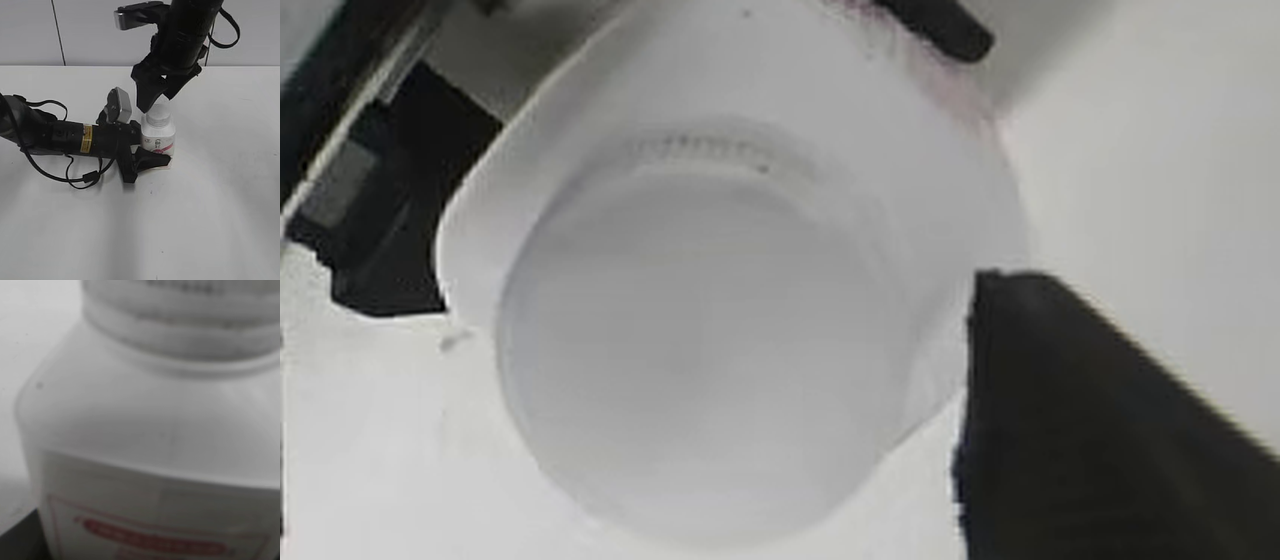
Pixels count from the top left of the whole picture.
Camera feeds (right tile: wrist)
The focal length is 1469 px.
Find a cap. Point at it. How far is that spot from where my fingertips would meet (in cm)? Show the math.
Where the fingertips would meet: at (628, 388), depth: about 12.1 cm
Cap: at (710, 361), depth: about 13.4 cm
Ahead = object depth - fingertip depth = 13.4 - 12.1 = 1.3 cm
Right of the fingertips: about 0.7 cm
Down from the fingertips: about 0.0 cm
Straight-line distance = sqrt(ahead^2 + right^2 + down^2) = sqrt(1.3^2 + 0.7^2 + 0.0^2) = 1.5 cm
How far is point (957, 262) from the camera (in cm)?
15.3
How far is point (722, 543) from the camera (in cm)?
13.7
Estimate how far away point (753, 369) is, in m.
0.13
